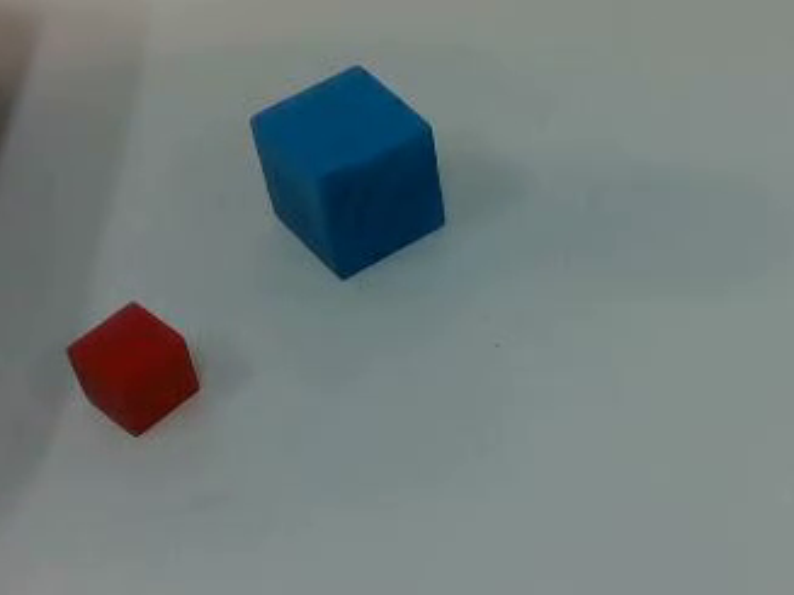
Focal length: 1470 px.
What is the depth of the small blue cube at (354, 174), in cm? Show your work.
Real size ≈ 6.7 cm
Edges: (312, 88), (393, 251)
Size in the image = √((393 - 312)² + (251 - 88)²) = 182 px
Depth = focal length × real size / size in the image = 1470 × 6.7 / 182 = 54.1 cm
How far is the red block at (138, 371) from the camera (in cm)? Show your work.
Real size ≈ 3.7 cm
Edges: (102, 324), (168, 410)
Size in the image = √((168 - 102)² + (410 - 324)²) = 108 px
Depth = focal length × real size / size in the image = 1470 × 3.7 / 108 = 50.4 cm
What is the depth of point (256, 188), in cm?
59.5
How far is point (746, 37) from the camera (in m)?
0.641
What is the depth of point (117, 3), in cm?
68.3
